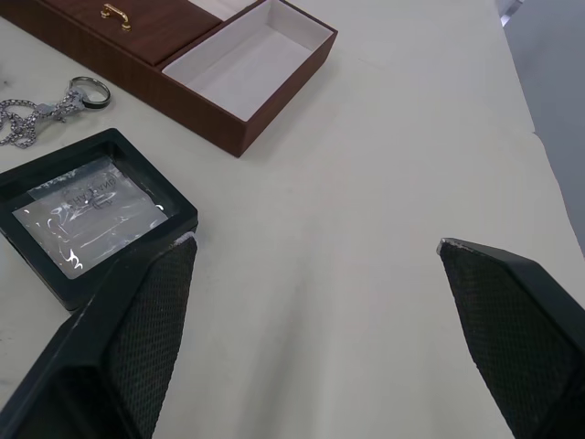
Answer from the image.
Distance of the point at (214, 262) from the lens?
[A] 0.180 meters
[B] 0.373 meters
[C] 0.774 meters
[A]

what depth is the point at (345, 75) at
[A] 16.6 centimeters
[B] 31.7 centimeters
[B]

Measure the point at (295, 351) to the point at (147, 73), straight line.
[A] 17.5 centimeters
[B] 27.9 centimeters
[A]

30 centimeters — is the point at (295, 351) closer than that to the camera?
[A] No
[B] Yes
[B]

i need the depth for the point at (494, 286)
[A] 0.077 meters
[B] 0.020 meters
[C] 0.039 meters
[A]

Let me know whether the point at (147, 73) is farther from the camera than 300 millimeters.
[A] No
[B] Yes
[A]

